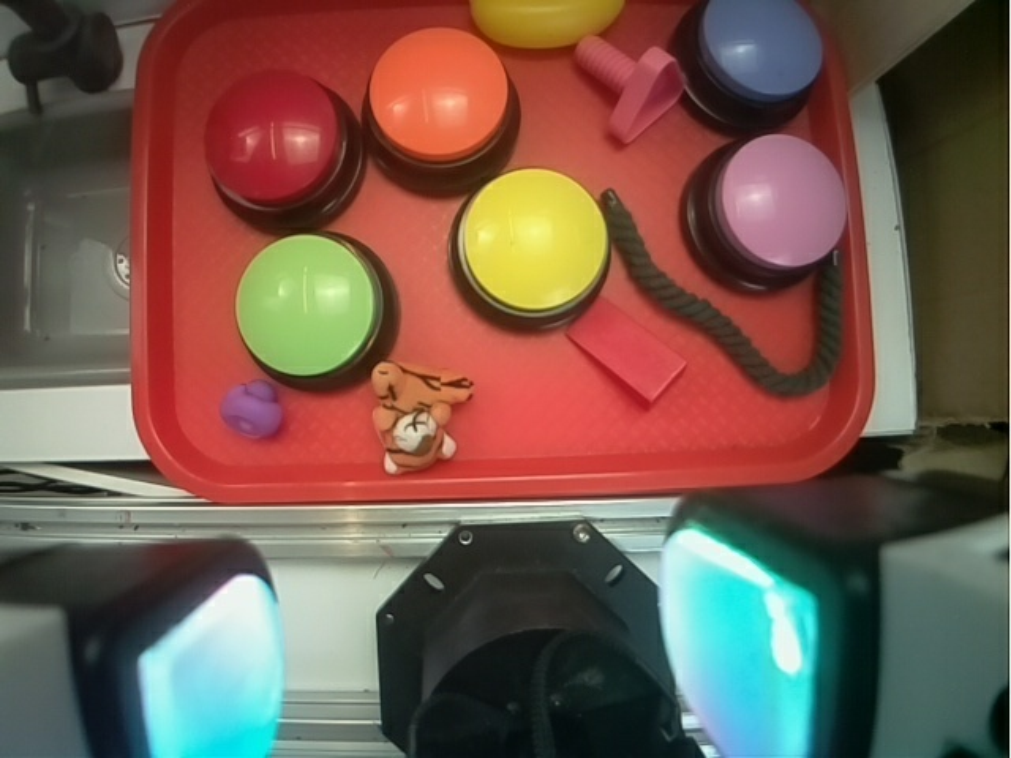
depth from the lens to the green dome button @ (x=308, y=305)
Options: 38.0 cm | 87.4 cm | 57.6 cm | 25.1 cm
25.1 cm
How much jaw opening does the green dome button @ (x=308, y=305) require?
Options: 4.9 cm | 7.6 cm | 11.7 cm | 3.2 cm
7.6 cm
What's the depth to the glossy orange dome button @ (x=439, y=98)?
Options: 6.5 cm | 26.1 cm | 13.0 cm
26.1 cm
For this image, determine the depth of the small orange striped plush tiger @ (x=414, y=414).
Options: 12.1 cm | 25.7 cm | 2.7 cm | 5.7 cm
25.7 cm
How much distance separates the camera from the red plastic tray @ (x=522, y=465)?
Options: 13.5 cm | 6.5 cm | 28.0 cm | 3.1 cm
28.0 cm
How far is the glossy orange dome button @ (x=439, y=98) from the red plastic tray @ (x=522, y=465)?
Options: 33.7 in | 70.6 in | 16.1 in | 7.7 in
7.7 in
